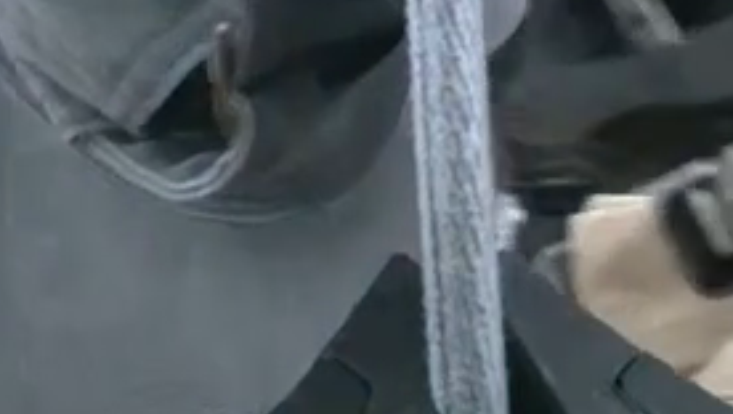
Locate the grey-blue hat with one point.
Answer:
(434, 141)

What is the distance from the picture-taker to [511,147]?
7.41 inches

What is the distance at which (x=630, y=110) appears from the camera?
195mm

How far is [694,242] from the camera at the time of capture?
253 millimetres

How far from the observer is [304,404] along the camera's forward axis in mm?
68

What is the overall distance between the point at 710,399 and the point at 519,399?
1.6 cm

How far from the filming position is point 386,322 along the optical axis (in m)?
0.084

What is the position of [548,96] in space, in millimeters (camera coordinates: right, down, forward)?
(41, -25, 193)

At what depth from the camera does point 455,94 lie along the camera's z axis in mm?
74

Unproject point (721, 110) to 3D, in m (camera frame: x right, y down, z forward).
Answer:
(0.085, -0.024, 0.206)

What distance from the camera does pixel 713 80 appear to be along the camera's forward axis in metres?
0.203

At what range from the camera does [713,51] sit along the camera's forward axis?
20.7cm
